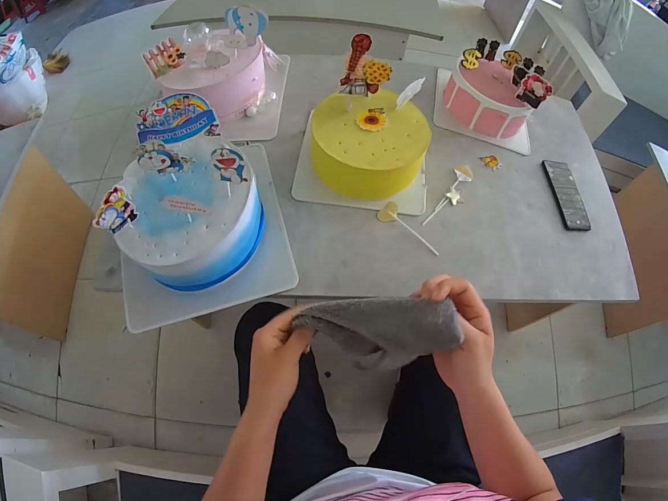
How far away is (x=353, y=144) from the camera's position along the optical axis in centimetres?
48.7

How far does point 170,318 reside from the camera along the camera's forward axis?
447 millimetres

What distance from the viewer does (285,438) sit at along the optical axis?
0.428 m

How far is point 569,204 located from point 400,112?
36.9cm

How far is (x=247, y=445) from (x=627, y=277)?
2.357 feet

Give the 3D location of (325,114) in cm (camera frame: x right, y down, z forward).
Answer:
(-1.5, -20.9, 51.0)

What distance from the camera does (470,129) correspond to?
0.620 m

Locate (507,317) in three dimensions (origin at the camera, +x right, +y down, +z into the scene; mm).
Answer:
(519, 196, 948)

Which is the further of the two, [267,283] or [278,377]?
[267,283]

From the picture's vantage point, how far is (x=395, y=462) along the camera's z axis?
0.477 metres

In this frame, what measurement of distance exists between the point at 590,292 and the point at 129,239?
2.385 ft

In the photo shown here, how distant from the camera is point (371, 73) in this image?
487 mm

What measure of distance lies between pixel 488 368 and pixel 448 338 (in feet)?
0.186

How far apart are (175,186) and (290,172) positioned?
19.7 cm

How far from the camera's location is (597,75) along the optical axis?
739 mm

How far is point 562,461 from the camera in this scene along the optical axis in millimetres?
564

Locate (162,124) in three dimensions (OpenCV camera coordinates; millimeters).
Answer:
(-232, -174, 413)

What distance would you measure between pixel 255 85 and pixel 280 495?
655 millimetres

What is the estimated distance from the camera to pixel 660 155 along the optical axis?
704mm
